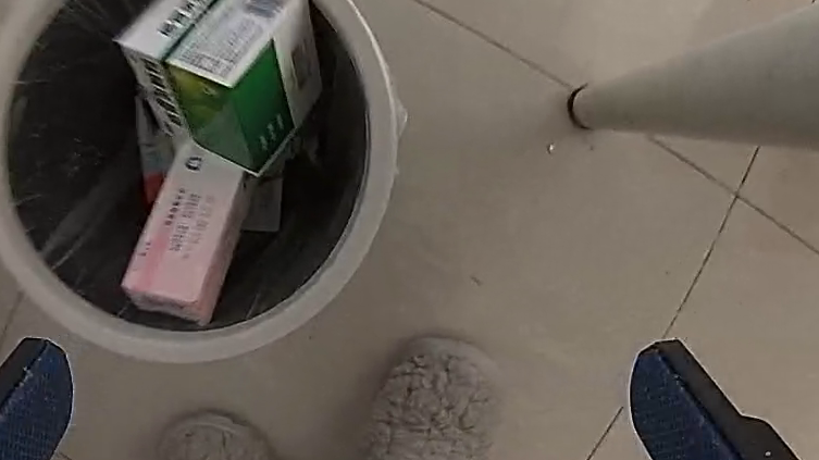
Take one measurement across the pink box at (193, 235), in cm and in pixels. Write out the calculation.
Actual span ≈ 5.5 cm
Opposite edges: (147, 217), (233, 252)
Apparent span = √((233 − 147)² + (252 − 217)²) = 93 px
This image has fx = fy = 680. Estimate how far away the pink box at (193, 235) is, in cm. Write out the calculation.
Distance from the camera = focal length × actual span / apparent span = 680 × 5.5 / 93 = 40.2 cm
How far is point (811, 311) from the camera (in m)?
0.59
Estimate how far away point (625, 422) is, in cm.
60.2
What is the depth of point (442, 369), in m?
0.56
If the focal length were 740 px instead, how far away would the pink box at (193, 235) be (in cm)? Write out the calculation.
Distance from the camera = focal length × actual span / apparent span = 740 × 5.5 / 93 = 43.8 cm
